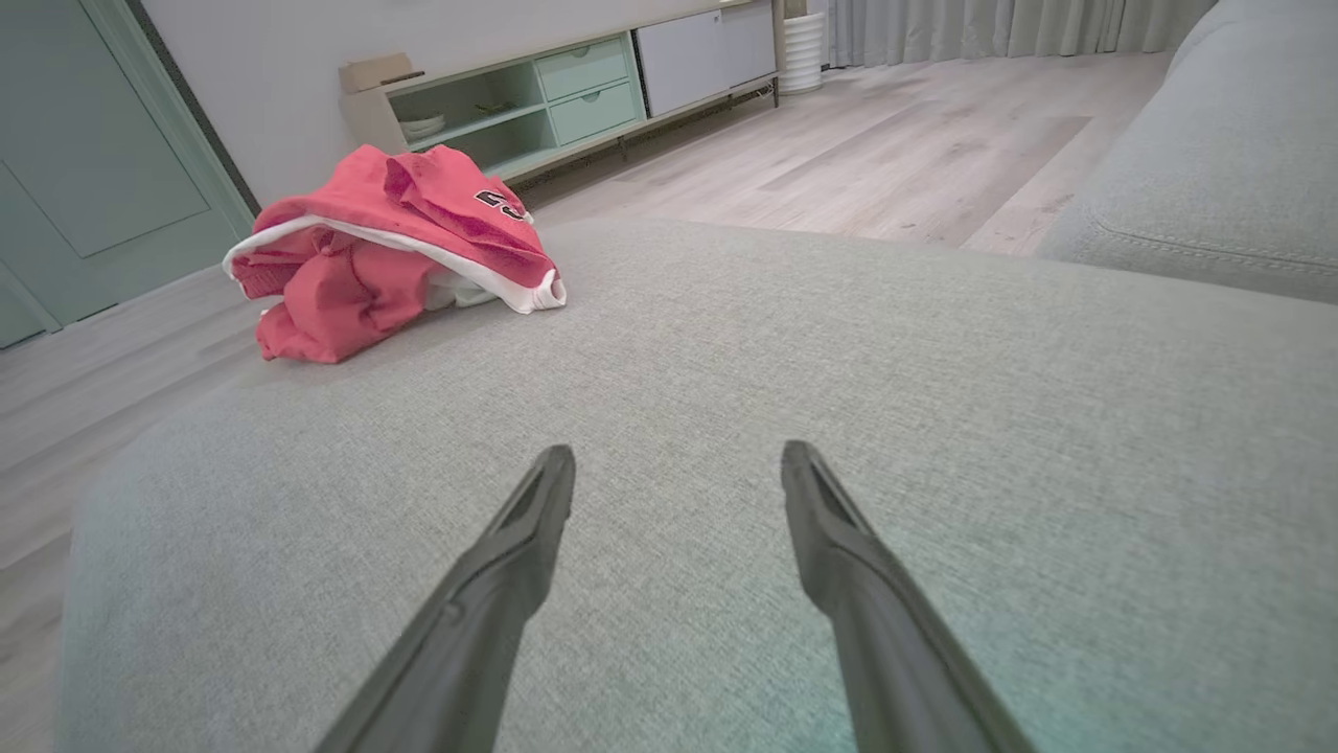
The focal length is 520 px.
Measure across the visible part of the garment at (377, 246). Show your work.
Real size ≈ 20.4 cm
Opposite edges: (239, 281), (524, 210)
Size in the image = √((524 - 239)² + (281 - 210)²) = 294 px
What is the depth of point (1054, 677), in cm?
10.6
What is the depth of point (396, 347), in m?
0.326
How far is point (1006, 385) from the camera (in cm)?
17.8
